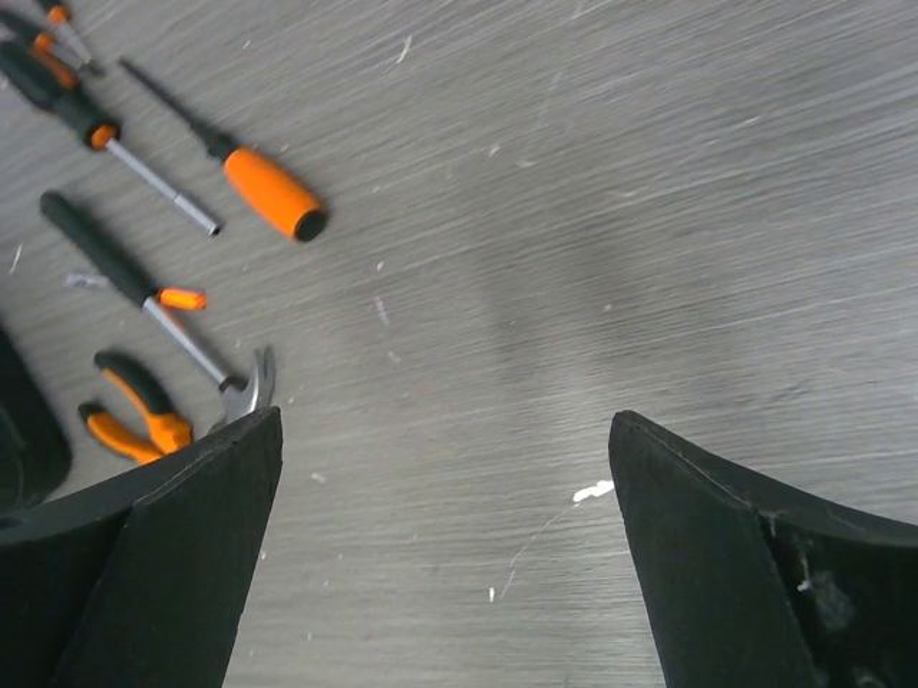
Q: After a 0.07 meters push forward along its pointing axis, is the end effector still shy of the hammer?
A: Yes
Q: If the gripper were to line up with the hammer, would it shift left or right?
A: Left
